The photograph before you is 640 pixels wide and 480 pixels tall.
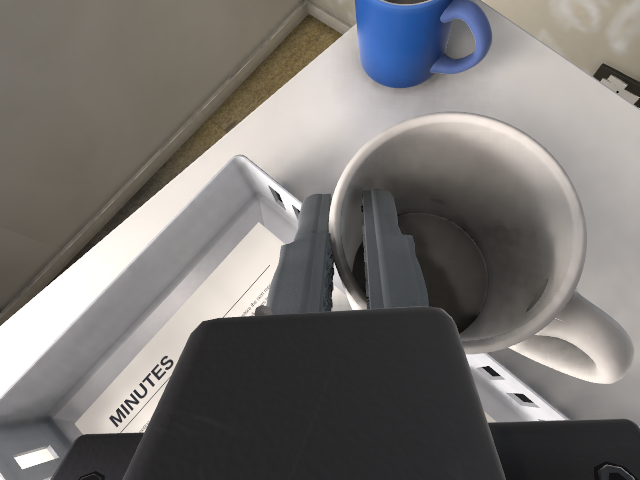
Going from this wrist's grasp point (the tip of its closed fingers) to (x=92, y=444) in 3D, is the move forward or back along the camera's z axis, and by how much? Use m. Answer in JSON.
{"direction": "back", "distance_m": 0.103}

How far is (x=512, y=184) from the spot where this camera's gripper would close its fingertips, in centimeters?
6.2

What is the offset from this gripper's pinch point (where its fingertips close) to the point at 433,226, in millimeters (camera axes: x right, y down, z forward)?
(49, 4, 59)

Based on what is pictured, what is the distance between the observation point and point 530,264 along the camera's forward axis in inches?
6.47

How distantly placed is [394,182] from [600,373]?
102 millimetres

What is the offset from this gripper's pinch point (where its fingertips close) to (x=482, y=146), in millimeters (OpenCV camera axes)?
(47, -23, -12)

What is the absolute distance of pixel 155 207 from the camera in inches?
15.03

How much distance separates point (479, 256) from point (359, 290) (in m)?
0.112

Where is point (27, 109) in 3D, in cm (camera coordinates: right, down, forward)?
(-60.0, -26.8, 88.9)

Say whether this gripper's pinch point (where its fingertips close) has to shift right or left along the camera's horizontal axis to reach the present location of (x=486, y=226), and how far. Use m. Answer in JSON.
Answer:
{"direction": "right", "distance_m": 0.066}

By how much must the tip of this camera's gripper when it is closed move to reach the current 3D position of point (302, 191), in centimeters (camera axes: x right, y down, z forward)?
(-2.6, -3.0, 20.1)

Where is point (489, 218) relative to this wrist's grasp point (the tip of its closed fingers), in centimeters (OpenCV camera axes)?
(6.5, 0.1, 2.7)

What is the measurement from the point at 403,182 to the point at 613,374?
103 mm

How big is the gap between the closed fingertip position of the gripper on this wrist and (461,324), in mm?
91

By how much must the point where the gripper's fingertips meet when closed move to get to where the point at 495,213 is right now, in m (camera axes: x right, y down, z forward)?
(0.065, 0.000, 0.019)

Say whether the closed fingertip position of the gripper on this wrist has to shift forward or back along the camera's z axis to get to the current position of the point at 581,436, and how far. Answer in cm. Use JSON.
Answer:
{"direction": "back", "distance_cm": 11.1}

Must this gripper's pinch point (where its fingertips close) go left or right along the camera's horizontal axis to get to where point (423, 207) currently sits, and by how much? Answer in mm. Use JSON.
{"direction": "right", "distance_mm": 42}

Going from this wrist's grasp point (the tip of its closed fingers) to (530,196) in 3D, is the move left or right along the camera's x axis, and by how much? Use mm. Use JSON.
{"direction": "right", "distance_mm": 65}

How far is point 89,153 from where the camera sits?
42.44 inches

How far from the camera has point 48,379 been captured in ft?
1.007
